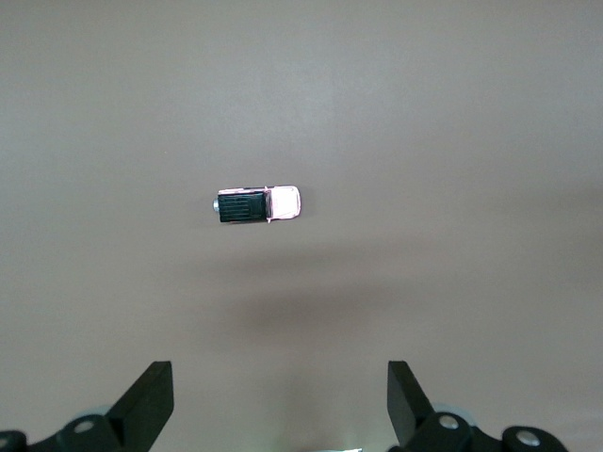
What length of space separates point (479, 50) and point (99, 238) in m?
0.668

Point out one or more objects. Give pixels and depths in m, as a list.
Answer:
- jeep [258, 204]: 0.551 m

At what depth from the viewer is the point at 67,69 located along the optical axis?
0.548 metres

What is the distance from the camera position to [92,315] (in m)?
0.624

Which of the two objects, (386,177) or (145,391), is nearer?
(145,391)

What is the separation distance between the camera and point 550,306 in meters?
0.624

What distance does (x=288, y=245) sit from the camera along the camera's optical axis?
1.976 feet

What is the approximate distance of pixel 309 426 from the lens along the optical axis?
667 mm

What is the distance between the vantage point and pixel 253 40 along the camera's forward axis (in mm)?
542

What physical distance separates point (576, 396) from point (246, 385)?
1.958ft

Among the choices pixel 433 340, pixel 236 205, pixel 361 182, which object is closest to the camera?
pixel 236 205

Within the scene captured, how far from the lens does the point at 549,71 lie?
0.552 meters

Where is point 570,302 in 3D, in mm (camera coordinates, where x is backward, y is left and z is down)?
(-623, -458, 125)

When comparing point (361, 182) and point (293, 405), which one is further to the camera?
point (293, 405)

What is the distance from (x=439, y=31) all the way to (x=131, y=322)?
2.238 ft

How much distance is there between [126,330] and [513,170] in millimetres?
698

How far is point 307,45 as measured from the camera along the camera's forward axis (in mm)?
543

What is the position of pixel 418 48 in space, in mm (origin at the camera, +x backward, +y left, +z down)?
(-545, -172, -273)
